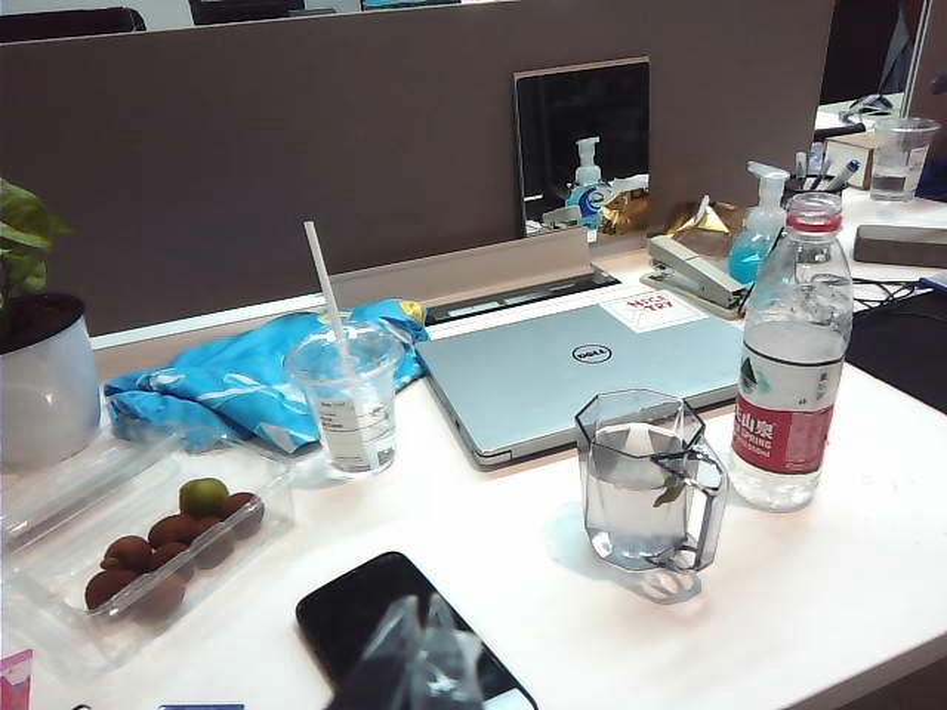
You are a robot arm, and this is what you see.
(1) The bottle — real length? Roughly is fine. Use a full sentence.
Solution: At full length, the bottle measures close to 9 inches.
